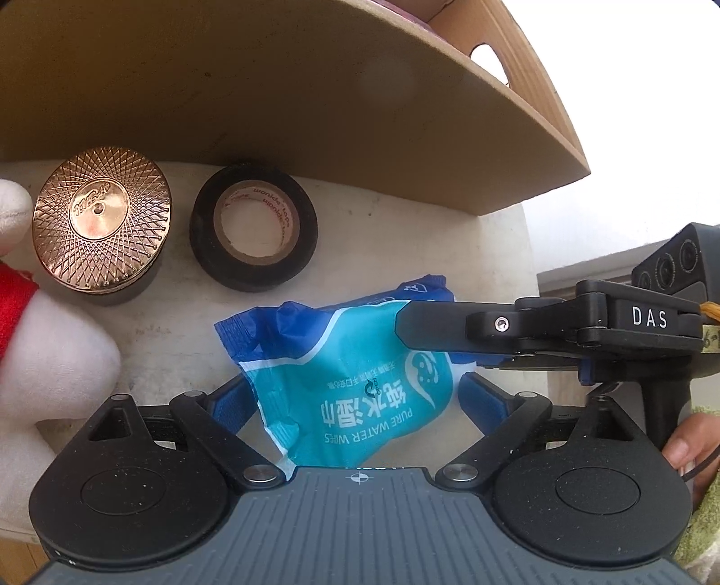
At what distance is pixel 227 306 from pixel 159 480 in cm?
11.2

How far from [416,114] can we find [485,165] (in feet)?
0.24

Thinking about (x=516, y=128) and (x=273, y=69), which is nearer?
(x=273, y=69)

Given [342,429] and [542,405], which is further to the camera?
[342,429]

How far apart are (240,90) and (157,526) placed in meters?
0.14

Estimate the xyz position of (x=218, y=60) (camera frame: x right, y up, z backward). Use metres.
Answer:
(-0.051, 0.084, -0.086)

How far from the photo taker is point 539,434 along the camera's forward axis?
80mm

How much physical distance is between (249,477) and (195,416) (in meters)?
0.03

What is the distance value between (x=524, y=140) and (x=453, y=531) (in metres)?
0.18

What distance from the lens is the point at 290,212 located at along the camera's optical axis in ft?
0.55

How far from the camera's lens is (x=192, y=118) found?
11.5 centimetres

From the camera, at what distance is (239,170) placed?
0.15m

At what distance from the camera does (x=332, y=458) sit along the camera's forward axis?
0.400ft

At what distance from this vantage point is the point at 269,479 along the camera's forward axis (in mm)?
59

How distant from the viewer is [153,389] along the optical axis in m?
0.13

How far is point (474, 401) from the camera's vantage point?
125 millimetres

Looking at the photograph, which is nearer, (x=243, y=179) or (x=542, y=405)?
(x=542, y=405)

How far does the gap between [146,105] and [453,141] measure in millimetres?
148

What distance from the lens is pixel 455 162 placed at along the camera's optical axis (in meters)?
0.18

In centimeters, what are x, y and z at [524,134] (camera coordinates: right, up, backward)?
(8.4, 8.8, -14.6)

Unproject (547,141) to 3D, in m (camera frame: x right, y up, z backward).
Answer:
(0.101, 0.089, -0.150)
